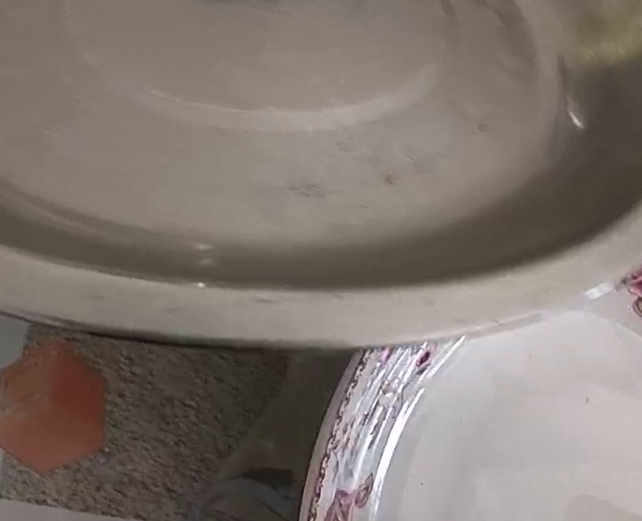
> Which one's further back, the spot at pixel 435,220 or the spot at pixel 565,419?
The spot at pixel 565,419
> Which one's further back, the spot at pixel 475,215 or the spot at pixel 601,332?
The spot at pixel 601,332
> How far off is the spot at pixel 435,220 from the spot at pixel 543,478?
Approx. 7.6 centimeters
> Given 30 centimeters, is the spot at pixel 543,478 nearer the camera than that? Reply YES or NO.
YES
